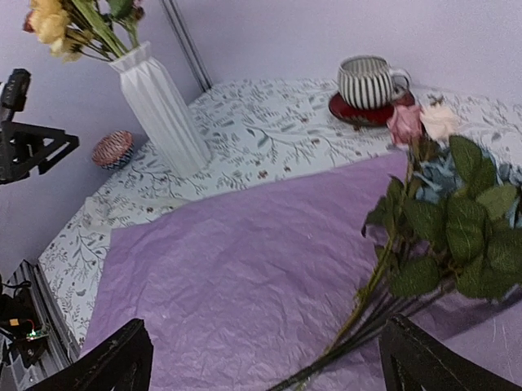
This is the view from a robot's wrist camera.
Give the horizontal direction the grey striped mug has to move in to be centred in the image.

left

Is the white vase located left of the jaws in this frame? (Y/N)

Y

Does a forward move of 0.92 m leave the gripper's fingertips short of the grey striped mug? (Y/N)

N

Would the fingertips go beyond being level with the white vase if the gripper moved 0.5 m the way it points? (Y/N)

Y

